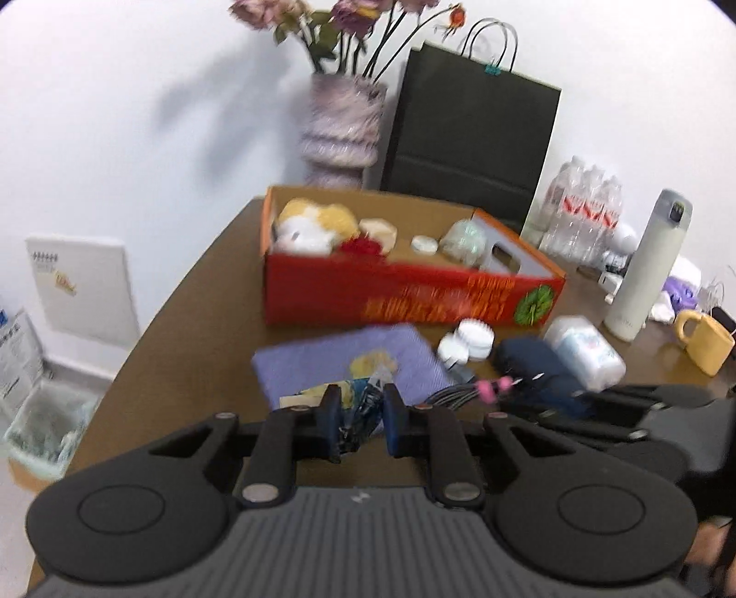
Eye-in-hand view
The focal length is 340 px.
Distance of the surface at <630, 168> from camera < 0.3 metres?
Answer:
No
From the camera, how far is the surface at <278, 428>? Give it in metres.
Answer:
Around 0.087 metres
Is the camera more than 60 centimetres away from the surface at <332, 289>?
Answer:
No
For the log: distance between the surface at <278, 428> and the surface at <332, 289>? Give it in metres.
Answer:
Around 0.194 metres
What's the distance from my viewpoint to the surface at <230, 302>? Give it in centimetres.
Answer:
Around 30.7 centimetres
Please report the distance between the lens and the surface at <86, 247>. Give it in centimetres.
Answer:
Around 64.3 centimetres
